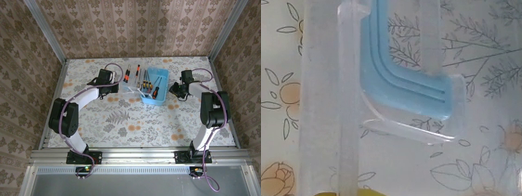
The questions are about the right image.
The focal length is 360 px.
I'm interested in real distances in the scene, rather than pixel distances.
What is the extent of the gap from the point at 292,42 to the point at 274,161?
0.202 ft

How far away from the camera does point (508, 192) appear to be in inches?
8.66

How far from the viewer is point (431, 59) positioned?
0.700 ft

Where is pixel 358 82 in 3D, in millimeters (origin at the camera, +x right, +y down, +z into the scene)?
(-14, -7, 153)

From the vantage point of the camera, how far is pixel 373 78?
0.515 feet

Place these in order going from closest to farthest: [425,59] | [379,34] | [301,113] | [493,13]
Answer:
[379,34]
[301,113]
[425,59]
[493,13]

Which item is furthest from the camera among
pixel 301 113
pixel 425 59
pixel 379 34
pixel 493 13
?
pixel 493 13

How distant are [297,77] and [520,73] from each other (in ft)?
0.451

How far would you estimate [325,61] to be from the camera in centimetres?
19.0

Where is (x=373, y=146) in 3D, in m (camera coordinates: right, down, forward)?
(-0.010, 0.025, 0.193)

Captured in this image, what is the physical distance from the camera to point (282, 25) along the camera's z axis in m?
0.184

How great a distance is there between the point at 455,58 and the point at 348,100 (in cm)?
9.1

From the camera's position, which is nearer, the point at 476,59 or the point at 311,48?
the point at 311,48

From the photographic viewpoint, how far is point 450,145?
0.691 ft

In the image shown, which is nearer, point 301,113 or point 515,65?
point 301,113

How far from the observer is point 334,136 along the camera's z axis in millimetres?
187

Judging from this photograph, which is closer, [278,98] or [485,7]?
[278,98]

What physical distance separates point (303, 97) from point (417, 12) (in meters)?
0.084

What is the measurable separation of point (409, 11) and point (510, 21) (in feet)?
0.225

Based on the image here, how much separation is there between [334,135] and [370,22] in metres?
0.062

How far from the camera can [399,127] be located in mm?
196

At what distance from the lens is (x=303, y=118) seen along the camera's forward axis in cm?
18.2

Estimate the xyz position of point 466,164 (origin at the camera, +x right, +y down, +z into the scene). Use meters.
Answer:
(0.041, 0.037, 0.213)
